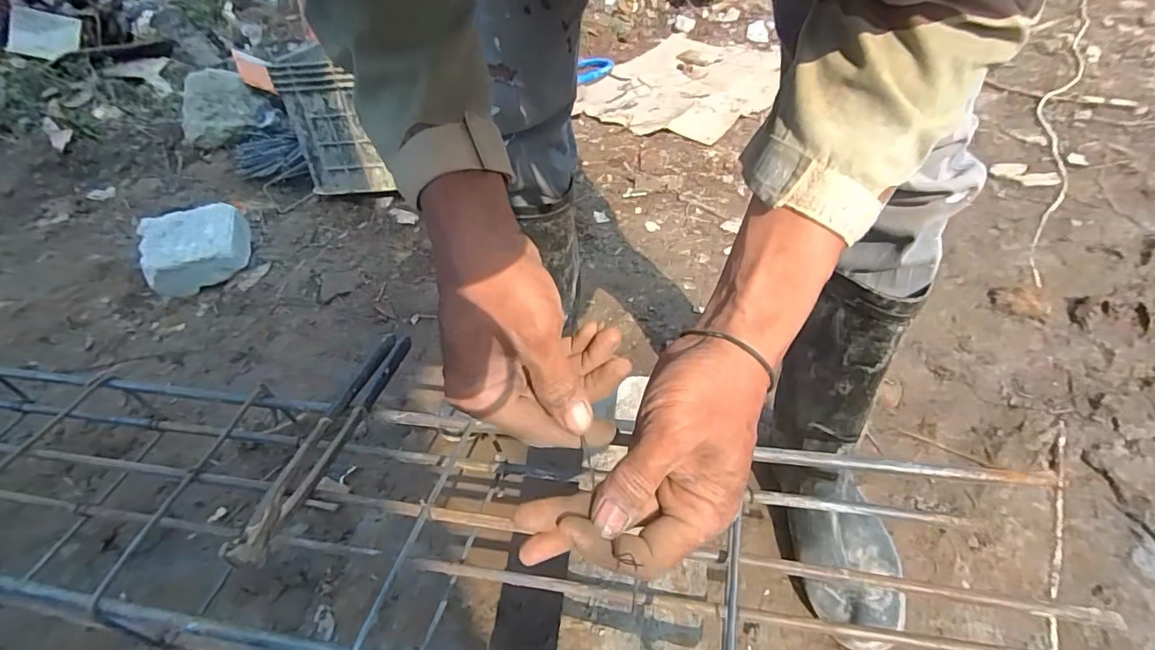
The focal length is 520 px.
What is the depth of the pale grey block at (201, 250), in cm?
116.9
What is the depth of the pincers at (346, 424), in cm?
42.5
